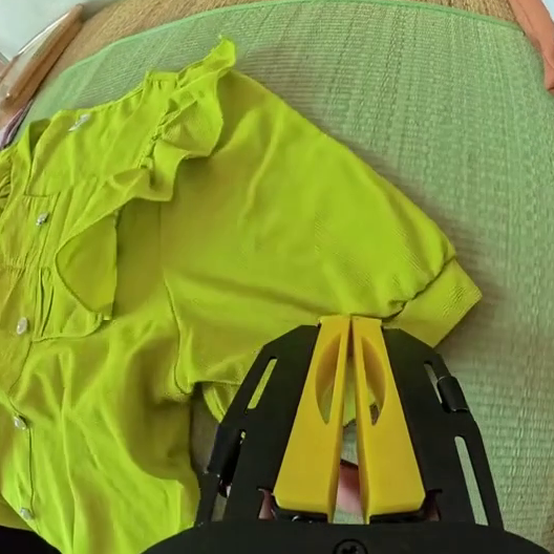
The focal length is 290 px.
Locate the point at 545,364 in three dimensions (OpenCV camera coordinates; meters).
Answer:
(0.178, 0.053, 0.134)

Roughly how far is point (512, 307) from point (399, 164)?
0.133m

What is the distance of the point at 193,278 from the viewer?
0.209m

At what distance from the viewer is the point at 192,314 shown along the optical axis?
0.199 m

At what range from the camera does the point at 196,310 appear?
0.199 metres

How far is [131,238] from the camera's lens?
0.234 m

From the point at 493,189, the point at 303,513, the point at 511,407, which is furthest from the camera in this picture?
the point at 493,189

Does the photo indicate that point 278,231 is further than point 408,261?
Yes

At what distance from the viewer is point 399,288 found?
0.161m

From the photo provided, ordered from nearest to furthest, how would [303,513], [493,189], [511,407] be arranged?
[303,513], [511,407], [493,189]

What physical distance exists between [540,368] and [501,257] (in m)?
0.084

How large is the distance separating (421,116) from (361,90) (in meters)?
0.058

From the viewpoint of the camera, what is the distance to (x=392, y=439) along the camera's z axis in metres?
0.062

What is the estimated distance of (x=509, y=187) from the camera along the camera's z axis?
17.1 cm

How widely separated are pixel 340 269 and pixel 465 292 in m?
0.079

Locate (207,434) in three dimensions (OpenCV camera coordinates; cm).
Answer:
(-5.6, 11.1, 19.4)

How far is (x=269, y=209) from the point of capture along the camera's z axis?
20.9 cm

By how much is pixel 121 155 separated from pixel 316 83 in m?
0.194

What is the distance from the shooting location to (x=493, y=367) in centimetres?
14.7

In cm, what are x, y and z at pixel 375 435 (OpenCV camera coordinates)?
(2.4, 4.0, 6.4)

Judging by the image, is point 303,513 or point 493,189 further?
point 493,189

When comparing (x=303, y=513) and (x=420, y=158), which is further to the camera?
(x=420, y=158)

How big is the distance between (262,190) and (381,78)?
6.05 inches
